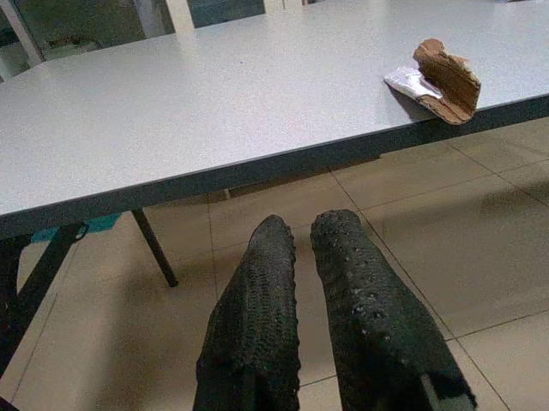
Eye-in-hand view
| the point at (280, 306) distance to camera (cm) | 6.6 |
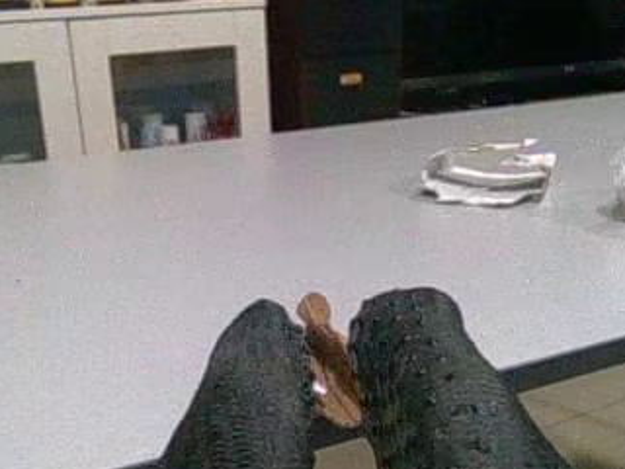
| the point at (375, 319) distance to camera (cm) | 9.1 |
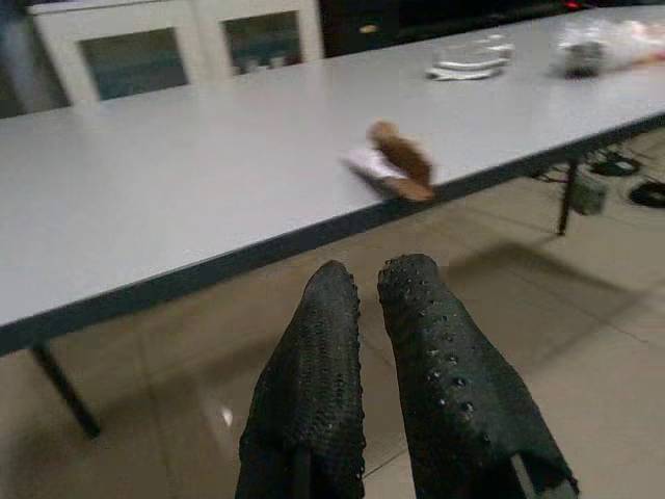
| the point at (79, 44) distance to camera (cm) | 104.1 |
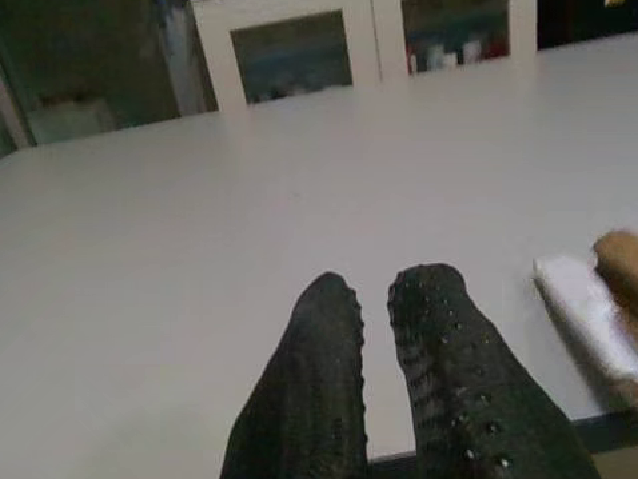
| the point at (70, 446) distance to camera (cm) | 21.4 |
